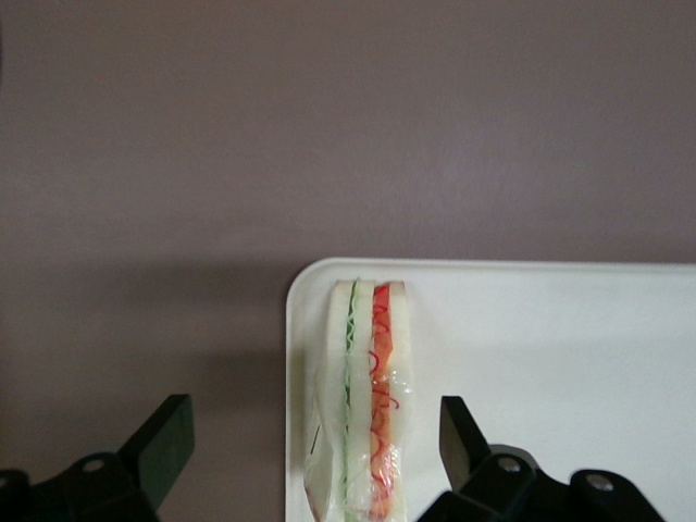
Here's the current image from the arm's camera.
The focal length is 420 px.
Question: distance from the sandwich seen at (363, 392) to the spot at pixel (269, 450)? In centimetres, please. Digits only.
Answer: 11.5

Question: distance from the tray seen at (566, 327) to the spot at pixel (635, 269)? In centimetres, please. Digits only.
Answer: 6.4

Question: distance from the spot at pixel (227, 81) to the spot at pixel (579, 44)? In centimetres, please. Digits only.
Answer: 23.6

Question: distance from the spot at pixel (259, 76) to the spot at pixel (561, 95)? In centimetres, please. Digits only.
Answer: 20.4

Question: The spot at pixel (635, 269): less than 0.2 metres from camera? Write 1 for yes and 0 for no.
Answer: 0

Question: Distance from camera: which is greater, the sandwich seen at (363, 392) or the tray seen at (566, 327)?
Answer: tray

